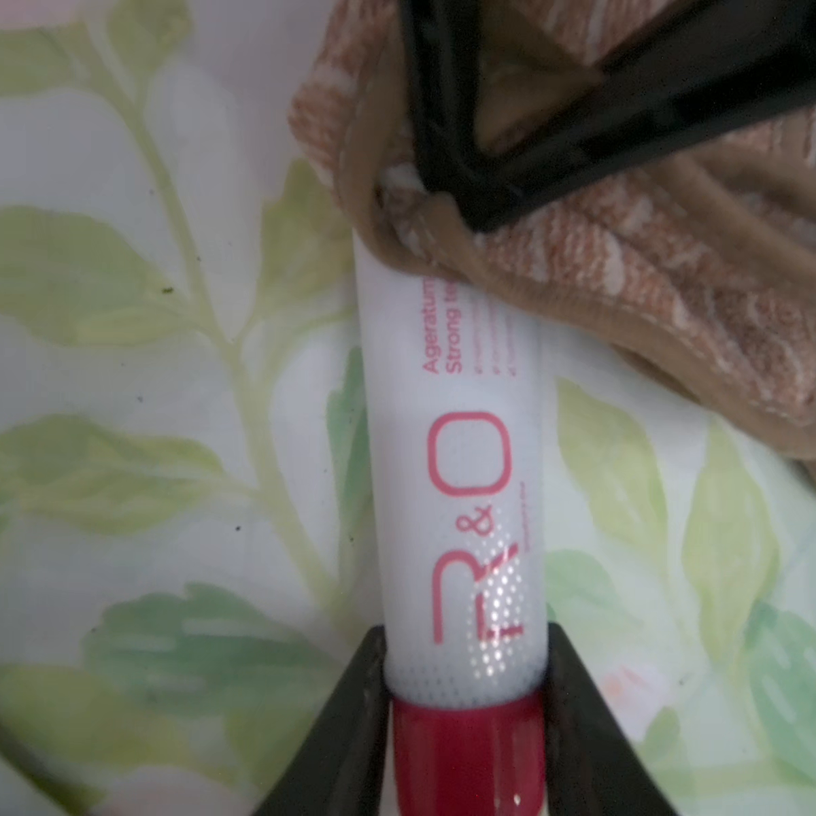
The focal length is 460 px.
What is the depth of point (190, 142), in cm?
10.0
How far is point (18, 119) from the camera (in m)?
0.095
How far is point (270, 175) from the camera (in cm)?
10.2
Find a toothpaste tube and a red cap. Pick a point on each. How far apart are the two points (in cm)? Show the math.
Toothpaste tube: pixel (449, 344), depth ≈ 8.4 cm
Red cap: pixel (471, 755), depth ≈ 7.7 cm
Gap in the image plane ≈ 6.5 cm
Depth gap = 8.4 - 7.7 = 0.7 cm
Straight-line distance = √(gap in the image plane² + depth gap²) = √(6.5² + 0.7²) = 6.5 cm
